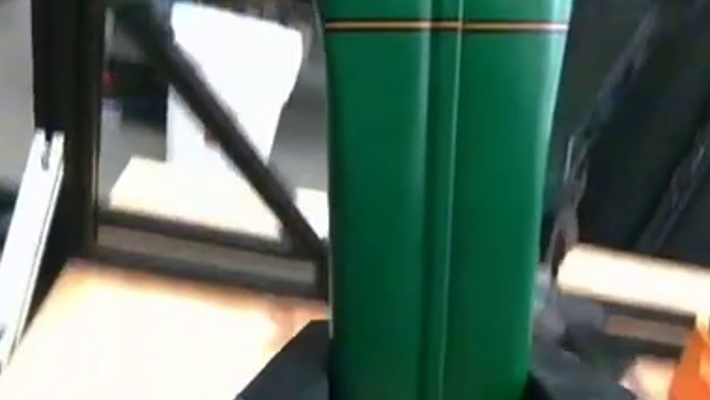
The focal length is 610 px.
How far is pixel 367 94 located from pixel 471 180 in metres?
0.02

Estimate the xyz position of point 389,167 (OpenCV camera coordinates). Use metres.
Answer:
(0.004, -0.004, 0.074)

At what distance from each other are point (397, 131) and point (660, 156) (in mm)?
1289

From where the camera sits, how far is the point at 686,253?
4.085 ft

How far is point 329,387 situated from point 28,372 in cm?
36.8

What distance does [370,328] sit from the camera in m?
0.08

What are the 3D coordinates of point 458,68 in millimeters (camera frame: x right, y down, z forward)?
(12, -15, 71)

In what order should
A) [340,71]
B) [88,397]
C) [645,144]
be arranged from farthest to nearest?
[645,144]
[88,397]
[340,71]

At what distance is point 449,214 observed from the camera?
7.5cm

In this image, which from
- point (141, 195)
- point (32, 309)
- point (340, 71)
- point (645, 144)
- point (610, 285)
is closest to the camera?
point (340, 71)

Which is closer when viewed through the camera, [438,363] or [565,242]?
[438,363]

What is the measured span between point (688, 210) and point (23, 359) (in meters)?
1.21

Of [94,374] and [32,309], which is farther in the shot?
[32,309]

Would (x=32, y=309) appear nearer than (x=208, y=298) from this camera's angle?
Yes

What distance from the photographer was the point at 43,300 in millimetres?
438

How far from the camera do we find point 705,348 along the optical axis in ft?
1.54

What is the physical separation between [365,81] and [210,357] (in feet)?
1.29

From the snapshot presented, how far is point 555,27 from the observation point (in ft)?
0.23

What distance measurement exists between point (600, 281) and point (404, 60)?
658 millimetres

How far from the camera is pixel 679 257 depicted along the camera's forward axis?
1249 mm

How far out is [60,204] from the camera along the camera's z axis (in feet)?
1.47

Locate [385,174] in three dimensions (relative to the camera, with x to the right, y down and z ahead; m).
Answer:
(0.004, -0.003, 0.074)

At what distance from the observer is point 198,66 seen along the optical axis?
0.42m
